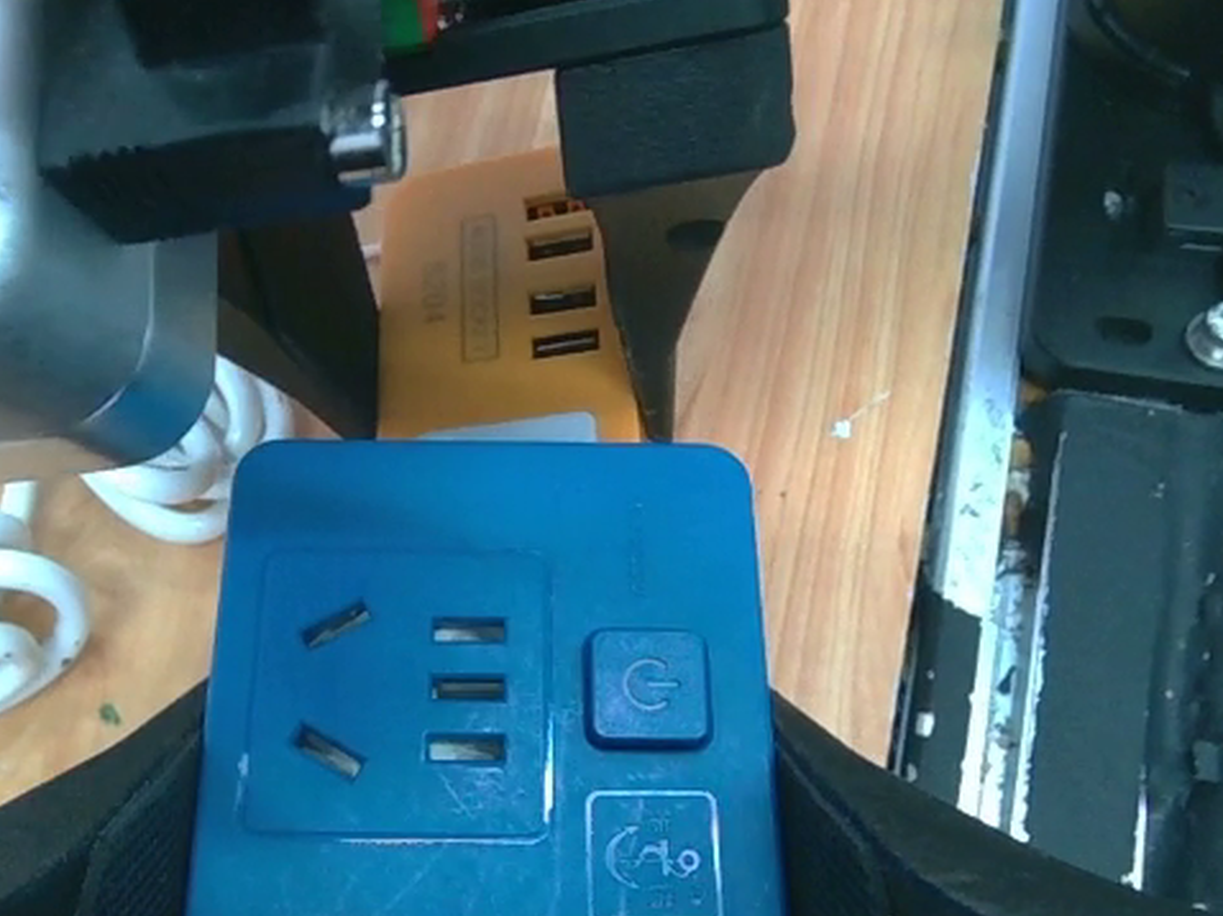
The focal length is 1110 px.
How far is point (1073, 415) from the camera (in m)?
0.23
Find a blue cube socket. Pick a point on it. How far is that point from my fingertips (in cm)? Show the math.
Where the fingertips would meet: at (498, 684), depth ≈ 14.9 cm
Blue cube socket: at (487, 804), depth ≈ 11.0 cm
Ahead = object depth - fingertip depth = 11.0 - 14.9 = -3.9 cm
Right of the fingertips ≈ -0.1 cm
Down from the fingertips ≈ 0.7 cm
Total distance = √(ahead² + right² + down²) = √((-3.9)² + (-0.1)² + 0.7²) = 4.0 cm
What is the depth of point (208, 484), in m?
0.22
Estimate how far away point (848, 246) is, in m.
0.25
